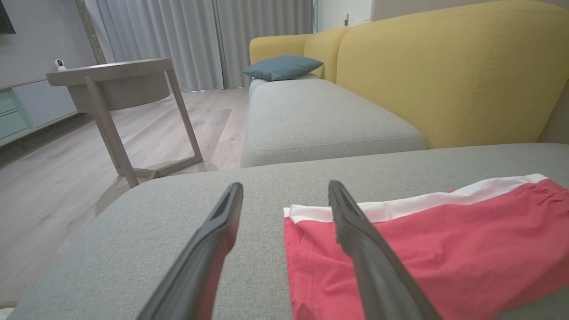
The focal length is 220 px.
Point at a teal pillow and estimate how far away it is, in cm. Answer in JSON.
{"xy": [285, 67], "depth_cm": 158.4}
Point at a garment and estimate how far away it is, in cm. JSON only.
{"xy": [477, 238], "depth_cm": 20.2}
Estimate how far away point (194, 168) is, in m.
1.226
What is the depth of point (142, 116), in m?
2.299
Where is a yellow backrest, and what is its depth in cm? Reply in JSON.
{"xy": [461, 67], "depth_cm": 55.0}
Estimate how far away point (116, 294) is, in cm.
21.9
